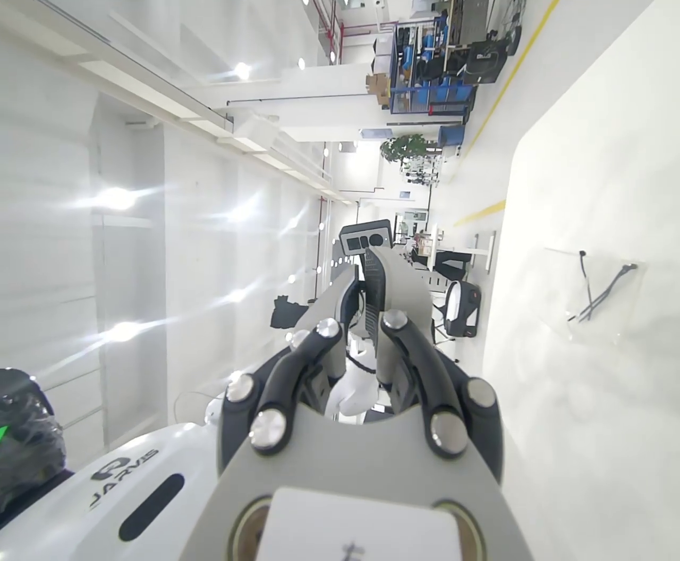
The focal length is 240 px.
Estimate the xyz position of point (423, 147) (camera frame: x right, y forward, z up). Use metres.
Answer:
(1.605, 6.042, 2.954)

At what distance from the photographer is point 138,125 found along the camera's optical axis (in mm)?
5653

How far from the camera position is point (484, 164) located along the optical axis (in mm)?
3407

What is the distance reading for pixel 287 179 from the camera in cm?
958.3

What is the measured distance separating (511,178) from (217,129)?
7.707 metres

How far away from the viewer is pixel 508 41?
2.796 meters

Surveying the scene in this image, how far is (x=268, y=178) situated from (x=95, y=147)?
4.395 metres

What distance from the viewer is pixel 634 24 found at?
0.845ft

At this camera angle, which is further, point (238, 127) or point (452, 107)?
point (238, 127)

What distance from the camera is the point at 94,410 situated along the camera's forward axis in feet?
17.202

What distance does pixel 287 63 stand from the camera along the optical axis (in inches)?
332.44

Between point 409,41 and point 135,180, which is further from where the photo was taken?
point 135,180

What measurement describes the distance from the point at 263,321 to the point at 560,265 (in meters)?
9.544

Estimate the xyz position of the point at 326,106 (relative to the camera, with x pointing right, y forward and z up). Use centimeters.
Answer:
(-83.2, 583.7, 386.6)

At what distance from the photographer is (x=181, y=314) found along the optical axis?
6331 mm

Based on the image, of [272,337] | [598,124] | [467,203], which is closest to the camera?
[598,124]

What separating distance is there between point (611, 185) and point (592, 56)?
1.900m

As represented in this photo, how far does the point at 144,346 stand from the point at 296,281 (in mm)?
5084

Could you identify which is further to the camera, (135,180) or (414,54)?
(135,180)

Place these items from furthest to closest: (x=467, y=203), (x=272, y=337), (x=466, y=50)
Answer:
(x=272, y=337) > (x=467, y=203) > (x=466, y=50)

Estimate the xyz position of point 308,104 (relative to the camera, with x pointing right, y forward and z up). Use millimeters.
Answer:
(-1321, 5969, 3992)

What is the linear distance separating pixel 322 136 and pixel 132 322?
673.5 centimetres

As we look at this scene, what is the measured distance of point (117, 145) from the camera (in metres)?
5.361
